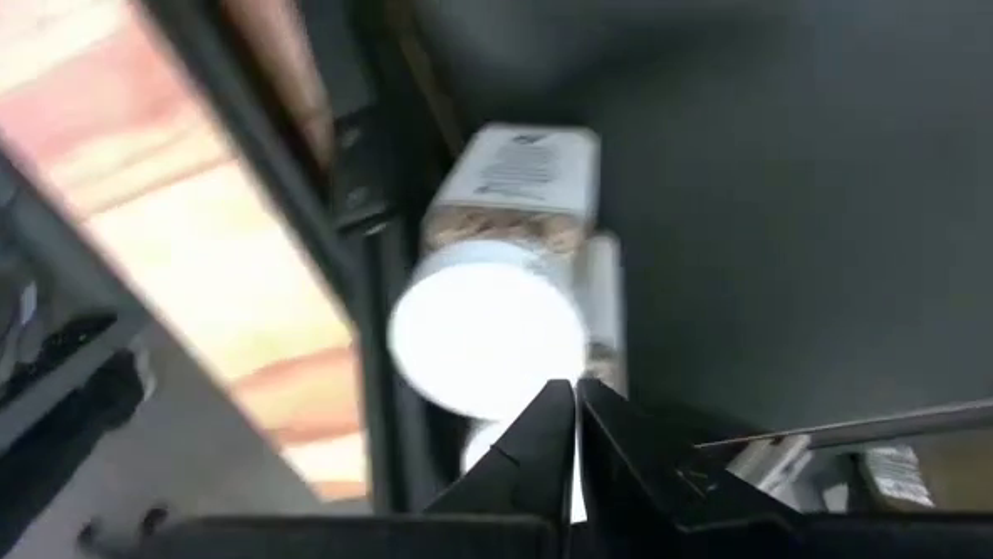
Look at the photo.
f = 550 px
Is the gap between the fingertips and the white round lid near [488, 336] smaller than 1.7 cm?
No
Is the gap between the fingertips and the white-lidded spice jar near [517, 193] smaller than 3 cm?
No
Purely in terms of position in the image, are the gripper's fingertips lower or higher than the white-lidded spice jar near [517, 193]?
Lower
